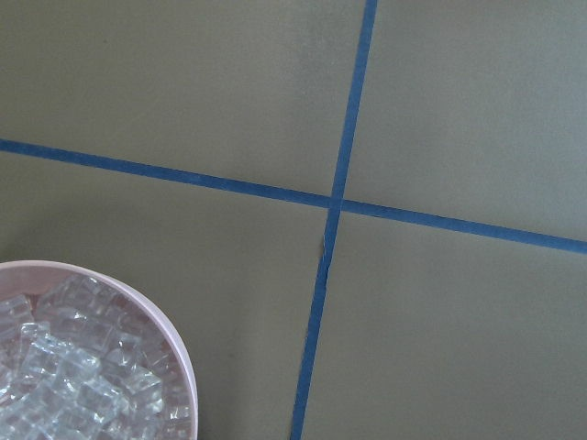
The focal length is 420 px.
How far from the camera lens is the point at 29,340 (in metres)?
0.301

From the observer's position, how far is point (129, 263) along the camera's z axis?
1.164 ft

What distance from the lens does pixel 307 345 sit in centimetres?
35.3

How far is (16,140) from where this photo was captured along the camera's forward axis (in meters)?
0.359

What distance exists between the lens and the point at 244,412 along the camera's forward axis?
35.0 centimetres

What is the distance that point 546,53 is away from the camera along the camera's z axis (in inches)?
14.50

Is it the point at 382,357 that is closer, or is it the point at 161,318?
the point at 161,318

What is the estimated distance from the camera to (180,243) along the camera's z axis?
1.168ft

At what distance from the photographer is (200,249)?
14.02 inches

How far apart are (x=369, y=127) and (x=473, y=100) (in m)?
0.094

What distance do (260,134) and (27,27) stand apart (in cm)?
22.3

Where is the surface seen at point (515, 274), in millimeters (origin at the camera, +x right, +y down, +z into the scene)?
(187, 47, 358)

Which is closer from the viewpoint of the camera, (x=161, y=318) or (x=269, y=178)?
(x=161, y=318)

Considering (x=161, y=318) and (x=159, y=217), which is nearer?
(x=161, y=318)

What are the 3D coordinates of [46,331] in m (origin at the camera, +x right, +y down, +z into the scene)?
(-0.178, 0.081, 0.303)

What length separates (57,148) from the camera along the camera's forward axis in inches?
14.15

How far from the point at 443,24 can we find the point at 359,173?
0.151 meters

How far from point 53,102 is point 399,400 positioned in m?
0.385

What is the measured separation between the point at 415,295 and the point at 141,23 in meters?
0.330

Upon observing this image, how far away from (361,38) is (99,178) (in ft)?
0.835

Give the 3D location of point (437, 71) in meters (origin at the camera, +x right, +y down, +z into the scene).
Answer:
(0.124, -0.128, 0.366)
